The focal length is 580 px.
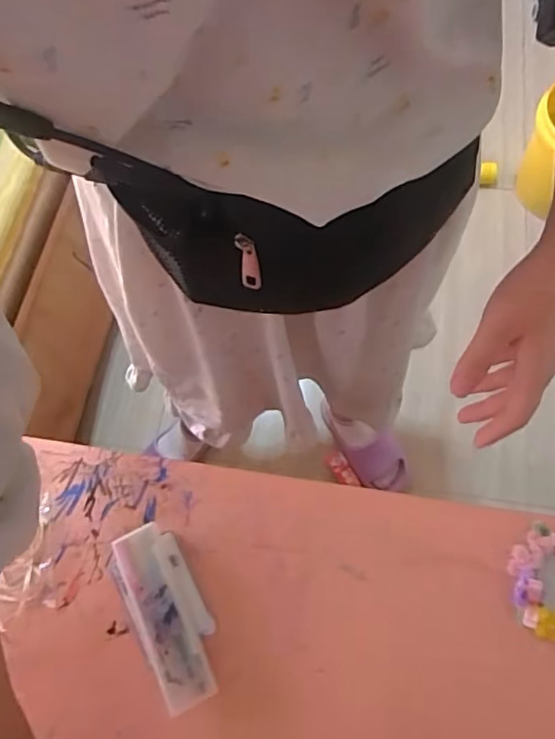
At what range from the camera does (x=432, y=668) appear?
0.468 metres

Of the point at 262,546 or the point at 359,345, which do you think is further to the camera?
the point at 359,345

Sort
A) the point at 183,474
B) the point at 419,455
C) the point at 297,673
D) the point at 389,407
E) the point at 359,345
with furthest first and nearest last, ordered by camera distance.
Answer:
the point at 419,455 > the point at 389,407 > the point at 359,345 > the point at 183,474 > the point at 297,673

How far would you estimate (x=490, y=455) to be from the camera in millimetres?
1215

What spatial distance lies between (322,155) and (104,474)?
36.6 cm

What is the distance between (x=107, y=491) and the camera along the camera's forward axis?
0.538 metres

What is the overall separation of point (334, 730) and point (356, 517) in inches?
6.20

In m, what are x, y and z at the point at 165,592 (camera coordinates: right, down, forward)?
(-0.089, 0.178, 0.483)

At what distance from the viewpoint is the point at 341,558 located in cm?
49.9

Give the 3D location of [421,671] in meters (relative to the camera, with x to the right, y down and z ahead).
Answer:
(0.114, 0.236, 0.467)

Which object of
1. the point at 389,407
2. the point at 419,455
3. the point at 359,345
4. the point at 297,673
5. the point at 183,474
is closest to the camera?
the point at 297,673

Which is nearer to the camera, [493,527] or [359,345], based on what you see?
[493,527]

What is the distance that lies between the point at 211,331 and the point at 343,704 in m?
0.330

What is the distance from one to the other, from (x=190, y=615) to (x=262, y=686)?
0.269 ft

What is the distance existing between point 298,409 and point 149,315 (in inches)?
10.13

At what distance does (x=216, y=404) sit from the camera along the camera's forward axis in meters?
0.719

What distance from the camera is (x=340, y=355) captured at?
66.0cm

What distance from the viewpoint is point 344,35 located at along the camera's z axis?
285mm

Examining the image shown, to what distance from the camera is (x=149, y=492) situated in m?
0.533

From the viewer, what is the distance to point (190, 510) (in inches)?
20.70

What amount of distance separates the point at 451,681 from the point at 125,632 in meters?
0.265

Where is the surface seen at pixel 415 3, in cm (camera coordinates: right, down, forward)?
(6.1, -16.2, 24.1)

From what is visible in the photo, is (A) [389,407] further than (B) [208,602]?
Yes
